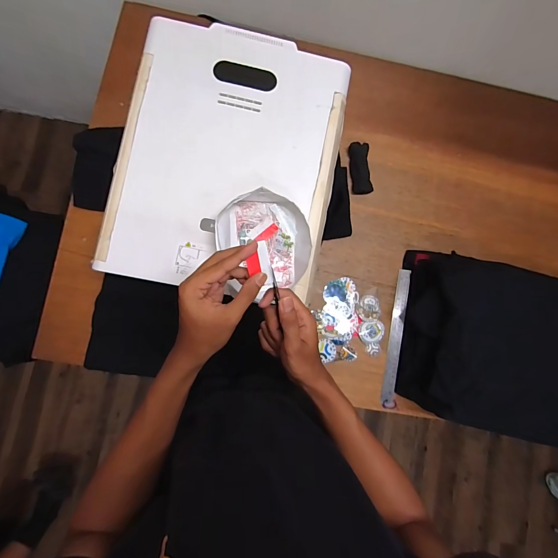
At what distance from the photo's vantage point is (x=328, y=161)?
60.4 centimetres

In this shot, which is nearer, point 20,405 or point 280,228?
point 280,228

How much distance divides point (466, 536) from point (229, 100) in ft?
6.992

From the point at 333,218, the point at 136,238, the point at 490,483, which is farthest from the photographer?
the point at 490,483

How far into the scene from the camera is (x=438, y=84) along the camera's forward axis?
0.852 meters

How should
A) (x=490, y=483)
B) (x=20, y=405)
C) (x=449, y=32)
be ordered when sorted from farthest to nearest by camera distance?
(x=490, y=483)
(x=20, y=405)
(x=449, y=32)

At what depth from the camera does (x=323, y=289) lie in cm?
75.6

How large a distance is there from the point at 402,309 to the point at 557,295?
375mm

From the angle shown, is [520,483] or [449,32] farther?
[520,483]

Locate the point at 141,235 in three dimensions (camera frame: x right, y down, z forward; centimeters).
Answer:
(-25.2, -8.0, 56.7)

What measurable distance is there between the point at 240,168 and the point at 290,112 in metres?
0.149

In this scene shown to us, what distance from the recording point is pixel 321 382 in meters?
0.402

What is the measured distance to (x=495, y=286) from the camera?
2.595 feet

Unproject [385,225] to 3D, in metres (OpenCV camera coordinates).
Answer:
(0.268, -0.134, 0.777)

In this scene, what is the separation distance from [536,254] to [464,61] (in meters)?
0.564

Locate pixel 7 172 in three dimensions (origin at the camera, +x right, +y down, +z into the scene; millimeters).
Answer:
(-1307, -512, 1486)

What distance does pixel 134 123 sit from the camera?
0.576 meters

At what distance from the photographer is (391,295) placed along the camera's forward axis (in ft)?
2.528

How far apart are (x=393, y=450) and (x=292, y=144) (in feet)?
5.091

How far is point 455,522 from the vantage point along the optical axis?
1506mm

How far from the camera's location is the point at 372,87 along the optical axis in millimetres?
814

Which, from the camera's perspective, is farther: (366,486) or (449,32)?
(449,32)

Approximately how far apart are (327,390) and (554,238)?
0.847m
